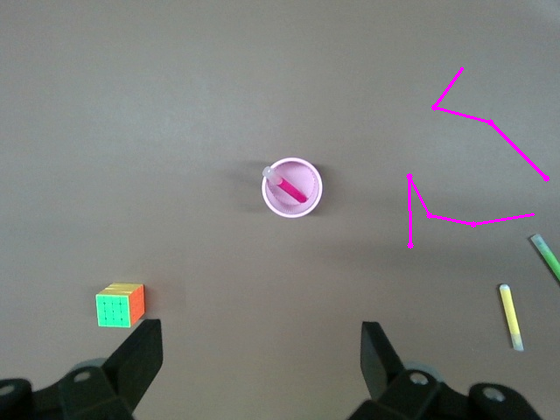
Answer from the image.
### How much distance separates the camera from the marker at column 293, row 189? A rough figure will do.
The distance from the camera to the marker at column 293, row 189 is 550 millimeters.

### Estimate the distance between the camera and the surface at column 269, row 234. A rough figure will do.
As far as I can tell, the surface at column 269, row 234 is 617 millimeters from the camera.

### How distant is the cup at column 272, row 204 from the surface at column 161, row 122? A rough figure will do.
The distance of the surface at column 161, row 122 from the cup at column 272, row 204 is about 253 millimeters.

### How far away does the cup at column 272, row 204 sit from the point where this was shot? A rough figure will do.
Measured from the camera, the cup at column 272, row 204 is 527 millimeters away.

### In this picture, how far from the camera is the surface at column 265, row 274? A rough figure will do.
The depth at the surface at column 265, row 274 is 629 millimeters.

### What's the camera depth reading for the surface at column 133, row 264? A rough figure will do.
The distance from the camera to the surface at column 133, row 264 is 636 millimeters.

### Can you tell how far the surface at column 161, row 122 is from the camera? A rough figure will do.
The surface at column 161, row 122 has a depth from the camera of 592 millimeters.

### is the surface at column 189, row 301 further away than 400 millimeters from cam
Yes.

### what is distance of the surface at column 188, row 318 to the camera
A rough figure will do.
In this image, the depth of the surface at column 188, row 318 is roughly 649 millimeters.

